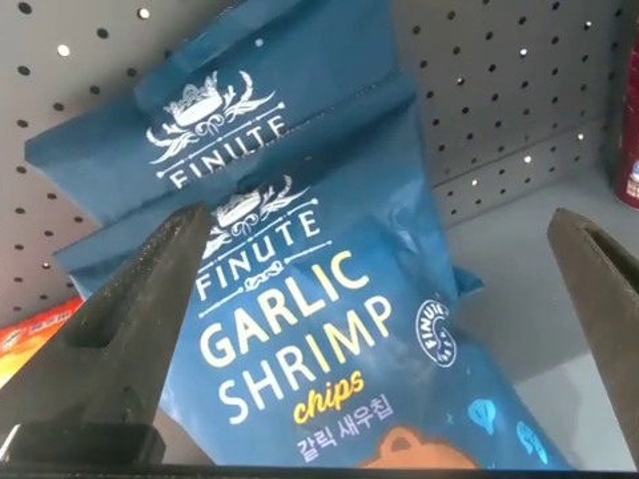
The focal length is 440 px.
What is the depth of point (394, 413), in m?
0.19
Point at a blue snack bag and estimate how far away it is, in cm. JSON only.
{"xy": [286, 53], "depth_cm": 21.3}
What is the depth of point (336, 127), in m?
0.23
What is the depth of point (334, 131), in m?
0.23
